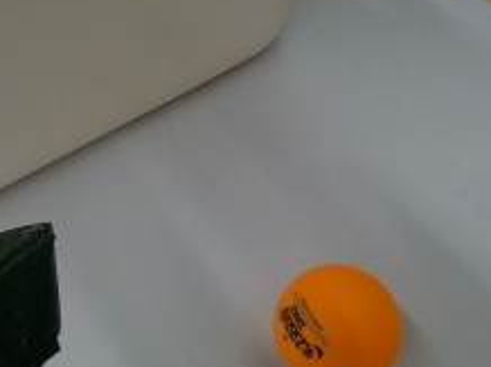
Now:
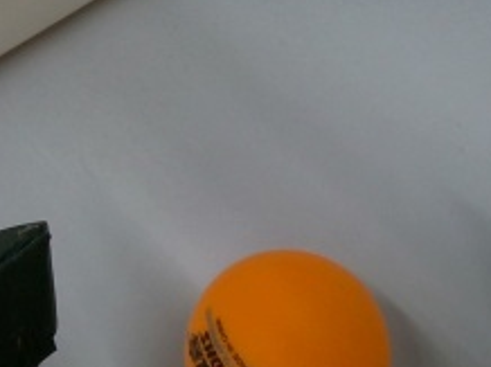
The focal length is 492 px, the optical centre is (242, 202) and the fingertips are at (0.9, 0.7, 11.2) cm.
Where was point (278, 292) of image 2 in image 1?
[339, 285]
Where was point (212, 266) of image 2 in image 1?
[274, 280]
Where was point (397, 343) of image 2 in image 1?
[405, 330]
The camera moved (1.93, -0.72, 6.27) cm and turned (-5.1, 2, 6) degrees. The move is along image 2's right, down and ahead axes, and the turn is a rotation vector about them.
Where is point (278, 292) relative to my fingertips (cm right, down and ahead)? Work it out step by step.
Match in image 1: (339, 285)
Lens distortion: small
Without the rotation = (339, 285) rotated by (5.1, -2, -6) degrees = (326, 231)
Parallax in y = 231 - 292 = -61 px
Pixels from centre = 231 - 202 = 29 px
Depth = (focal length · move down - pixels from centre · move ahead) / parallax = (492 · (-0.72) - 29 · 6.27) / (-61) = (-354.24 - 181.83) / (-61) = -536.07 / (-61) = 8.8 cm
Right of the camera = (x - centre x) · depth / focal length = (278 - 242) · 8.8 / 492 = 0.6 cm
Down from the camera = (y - centre y) · depth / focal length = (292 - 202) · 8.8 / 492 = 1.6 cm
Offset = (right, down, depth) - fingertips = (0.6, 1.6, 8.8) - (0.9, 0.7, 11.2) = (-0.3, 0.9, -2.4) cm
Would closing now pinch that exact spot? maybe
